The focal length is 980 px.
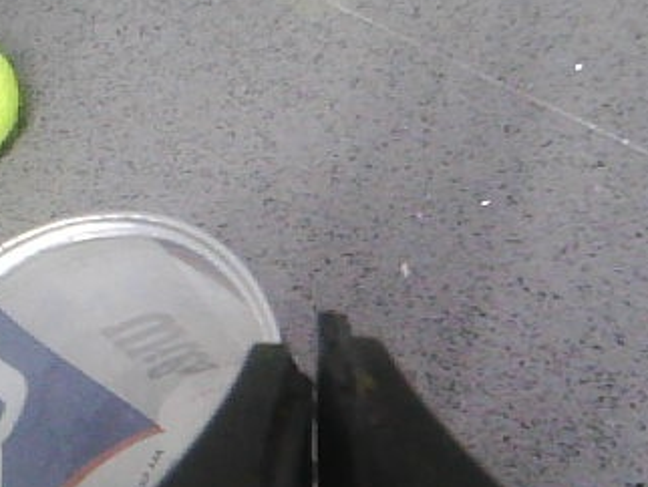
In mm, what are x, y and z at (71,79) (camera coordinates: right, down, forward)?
(-124, -81, 480)

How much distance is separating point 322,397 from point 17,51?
16.75 inches

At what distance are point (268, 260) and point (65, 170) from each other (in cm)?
11.3

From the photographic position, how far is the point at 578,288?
0.388m

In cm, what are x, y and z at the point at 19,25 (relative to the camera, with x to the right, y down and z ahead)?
(-15.7, -11.2, 50.1)

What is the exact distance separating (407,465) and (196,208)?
0.356m

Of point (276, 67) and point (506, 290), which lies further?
point (276, 67)

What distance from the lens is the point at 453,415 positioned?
14.89 inches

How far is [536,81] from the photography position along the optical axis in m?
0.429

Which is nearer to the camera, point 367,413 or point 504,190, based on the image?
point 367,413

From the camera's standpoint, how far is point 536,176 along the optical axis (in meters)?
0.411

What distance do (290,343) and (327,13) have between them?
16.4 centimetres

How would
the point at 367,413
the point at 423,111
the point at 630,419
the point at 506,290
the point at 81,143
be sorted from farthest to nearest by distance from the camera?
the point at 81,143, the point at 423,111, the point at 506,290, the point at 630,419, the point at 367,413

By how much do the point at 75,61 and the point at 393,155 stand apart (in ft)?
0.564

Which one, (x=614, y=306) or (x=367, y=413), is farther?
(x=614, y=306)

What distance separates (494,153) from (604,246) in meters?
0.061

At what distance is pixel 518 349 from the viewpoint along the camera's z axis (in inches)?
15.10

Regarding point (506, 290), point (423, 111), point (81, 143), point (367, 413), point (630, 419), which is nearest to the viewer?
point (367, 413)

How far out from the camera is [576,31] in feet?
1.428

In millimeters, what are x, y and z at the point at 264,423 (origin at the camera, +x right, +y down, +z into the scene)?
(-6, 17, 97)

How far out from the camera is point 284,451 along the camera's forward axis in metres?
0.096

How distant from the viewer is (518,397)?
1.235 feet

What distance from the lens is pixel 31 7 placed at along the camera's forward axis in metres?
0.504
